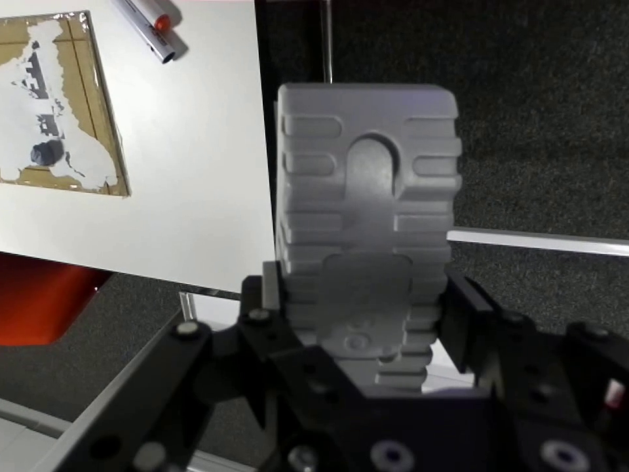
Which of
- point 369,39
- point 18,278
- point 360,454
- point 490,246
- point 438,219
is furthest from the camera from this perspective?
point 490,246

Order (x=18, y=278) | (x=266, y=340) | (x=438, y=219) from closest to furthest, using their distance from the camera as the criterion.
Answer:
(x=266, y=340) < (x=438, y=219) < (x=18, y=278)

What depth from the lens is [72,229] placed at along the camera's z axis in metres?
0.61

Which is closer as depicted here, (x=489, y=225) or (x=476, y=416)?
(x=476, y=416)

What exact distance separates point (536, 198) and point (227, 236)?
89.7 centimetres

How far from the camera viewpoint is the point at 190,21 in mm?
425

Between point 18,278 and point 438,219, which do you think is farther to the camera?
point 18,278

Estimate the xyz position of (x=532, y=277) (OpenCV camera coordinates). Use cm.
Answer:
(57.0, 11.0, 125.0)

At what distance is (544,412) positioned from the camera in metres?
0.09

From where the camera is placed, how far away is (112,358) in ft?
6.51

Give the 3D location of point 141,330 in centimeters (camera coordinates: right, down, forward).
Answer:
(-73.1, 40.0, 183.3)

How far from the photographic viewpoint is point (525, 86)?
104.8cm

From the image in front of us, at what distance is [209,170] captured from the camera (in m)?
0.49

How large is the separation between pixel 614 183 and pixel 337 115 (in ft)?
3.82

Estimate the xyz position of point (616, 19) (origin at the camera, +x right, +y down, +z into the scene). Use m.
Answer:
(0.592, -0.429, 0.953)

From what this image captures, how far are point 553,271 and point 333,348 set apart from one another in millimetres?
1229

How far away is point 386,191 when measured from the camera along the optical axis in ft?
0.48

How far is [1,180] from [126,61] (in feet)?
0.99

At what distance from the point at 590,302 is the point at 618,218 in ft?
0.79

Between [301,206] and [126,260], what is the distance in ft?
1.74

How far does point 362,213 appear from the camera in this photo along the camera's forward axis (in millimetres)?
146

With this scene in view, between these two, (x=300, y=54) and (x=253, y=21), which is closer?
(x=253, y=21)

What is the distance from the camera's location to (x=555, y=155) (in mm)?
1097
